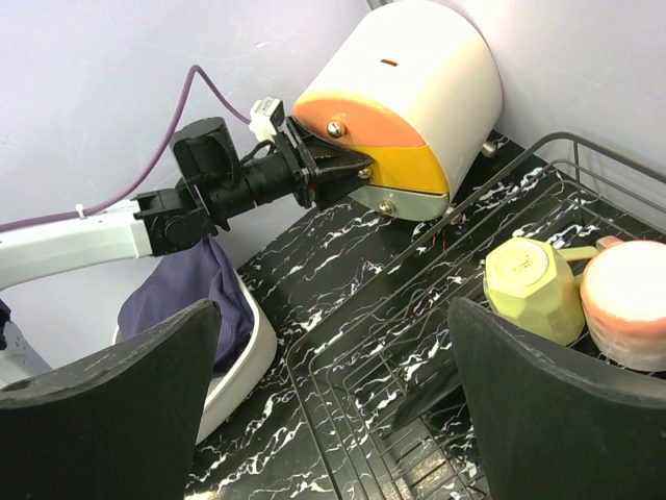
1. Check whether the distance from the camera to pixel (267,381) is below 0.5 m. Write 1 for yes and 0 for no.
0
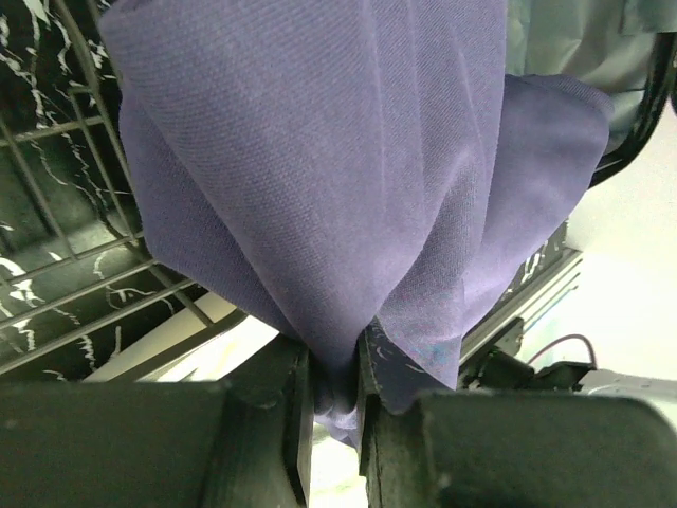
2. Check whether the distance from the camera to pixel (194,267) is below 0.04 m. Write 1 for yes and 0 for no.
0
